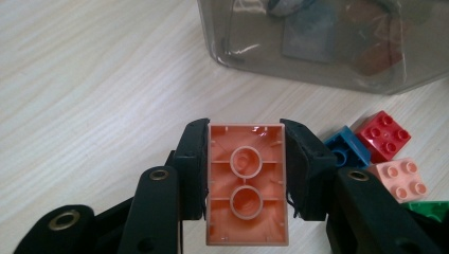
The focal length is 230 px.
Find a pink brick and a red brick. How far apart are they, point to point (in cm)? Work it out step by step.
Pink brick: pixel (403, 178), depth ≈ 17.9 cm
Red brick: pixel (382, 133), depth ≈ 18.9 cm
Gap across the image ≈ 3.6 cm
Depth gap = 18.9 - 17.9 = 1.0 cm
Straight-line distance = √(gap across the image² + depth gap²) = √(3.6² + 1.0²) = 3.7 cm
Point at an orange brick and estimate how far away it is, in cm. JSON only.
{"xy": [246, 183], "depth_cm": 9.3}
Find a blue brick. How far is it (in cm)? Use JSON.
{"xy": [347, 151], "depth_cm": 18.2}
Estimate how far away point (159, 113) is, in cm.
20.6
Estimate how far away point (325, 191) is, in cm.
7.8
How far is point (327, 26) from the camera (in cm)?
23.7
